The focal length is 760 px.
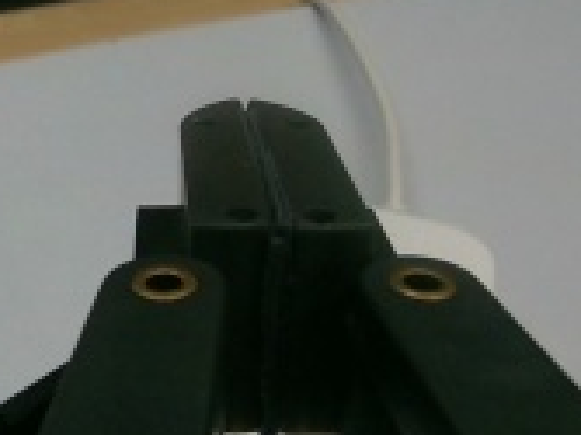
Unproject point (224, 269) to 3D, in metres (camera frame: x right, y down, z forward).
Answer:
(-0.008, 0.006, 0.084)

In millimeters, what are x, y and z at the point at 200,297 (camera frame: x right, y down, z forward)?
(-9, 8, 75)

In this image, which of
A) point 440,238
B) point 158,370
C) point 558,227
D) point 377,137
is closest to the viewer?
point 158,370

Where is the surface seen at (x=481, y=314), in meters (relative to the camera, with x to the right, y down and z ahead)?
(0.018, 0.009, 0.076)

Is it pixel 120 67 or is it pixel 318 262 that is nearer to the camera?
pixel 318 262

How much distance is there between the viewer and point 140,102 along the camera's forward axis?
372 mm

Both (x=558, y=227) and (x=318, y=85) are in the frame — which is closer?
(x=558, y=227)

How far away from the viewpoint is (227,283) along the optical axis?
8.4 centimetres

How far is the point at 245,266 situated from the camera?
0.276 ft

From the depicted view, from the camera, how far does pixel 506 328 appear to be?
0.074 metres

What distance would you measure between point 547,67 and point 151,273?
1.363 ft

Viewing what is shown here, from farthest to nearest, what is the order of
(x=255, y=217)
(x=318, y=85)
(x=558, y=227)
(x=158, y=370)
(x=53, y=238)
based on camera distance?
(x=318, y=85), (x=558, y=227), (x=53, y=238), (x=255, y=217), (x=158, y=370)

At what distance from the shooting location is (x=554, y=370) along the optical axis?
0.068 metres

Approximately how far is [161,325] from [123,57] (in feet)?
1.183

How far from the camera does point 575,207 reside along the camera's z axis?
34.5cm

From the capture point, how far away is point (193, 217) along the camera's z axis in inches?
3.31

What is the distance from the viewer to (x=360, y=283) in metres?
0.080

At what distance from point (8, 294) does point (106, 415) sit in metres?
0.220

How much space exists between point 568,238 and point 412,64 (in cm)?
15.2

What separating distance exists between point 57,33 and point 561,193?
304mm

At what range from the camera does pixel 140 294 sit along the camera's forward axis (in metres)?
0.074

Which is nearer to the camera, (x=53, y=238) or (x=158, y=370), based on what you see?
(x=158, y=370)

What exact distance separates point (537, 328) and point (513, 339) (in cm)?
22.3
